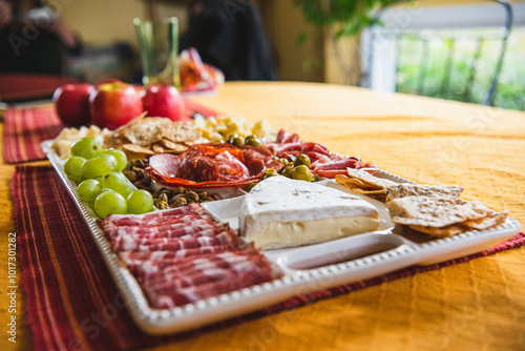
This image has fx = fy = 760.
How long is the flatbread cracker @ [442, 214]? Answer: 0.097 m.
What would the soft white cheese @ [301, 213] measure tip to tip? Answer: 0.113 m.
